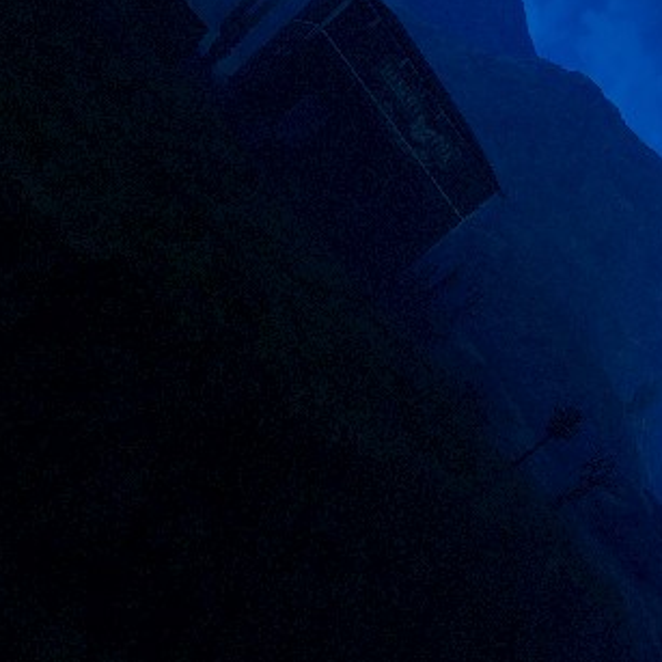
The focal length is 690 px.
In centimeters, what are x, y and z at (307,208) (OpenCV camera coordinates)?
(-74, -481, 2863)

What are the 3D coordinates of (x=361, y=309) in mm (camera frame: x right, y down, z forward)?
(1117, -660, 22998)

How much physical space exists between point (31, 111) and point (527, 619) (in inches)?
713

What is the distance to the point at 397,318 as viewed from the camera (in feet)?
100

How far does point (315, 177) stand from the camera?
30106 mm

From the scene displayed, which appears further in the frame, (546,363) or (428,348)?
(546,363)

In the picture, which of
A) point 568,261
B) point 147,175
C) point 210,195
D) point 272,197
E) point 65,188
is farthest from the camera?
point 568,261

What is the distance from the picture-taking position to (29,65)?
1730 cm

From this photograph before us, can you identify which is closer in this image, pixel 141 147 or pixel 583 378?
pixel 141 147

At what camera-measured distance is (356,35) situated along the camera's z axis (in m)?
28.2

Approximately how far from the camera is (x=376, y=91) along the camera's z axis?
2912 centimetres

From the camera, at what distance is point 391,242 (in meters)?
31.7

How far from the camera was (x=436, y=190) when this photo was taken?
31.1 metres

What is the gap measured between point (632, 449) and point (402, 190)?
2845 centimetres

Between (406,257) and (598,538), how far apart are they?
17.7 metres

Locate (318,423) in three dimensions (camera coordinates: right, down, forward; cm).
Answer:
(-23, 224, 1656)

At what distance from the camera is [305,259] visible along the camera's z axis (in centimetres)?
2178

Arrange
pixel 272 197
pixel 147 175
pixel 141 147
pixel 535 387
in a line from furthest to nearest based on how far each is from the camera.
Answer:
pixel 535 387, pixel 272 197, pixel 141 147, pixel 147 175

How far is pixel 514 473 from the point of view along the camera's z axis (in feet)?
81.2

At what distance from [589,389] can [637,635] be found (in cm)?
2093

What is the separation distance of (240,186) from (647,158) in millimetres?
63666

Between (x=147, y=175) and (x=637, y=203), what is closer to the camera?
(x=147, y=175)

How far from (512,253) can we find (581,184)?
17381mm
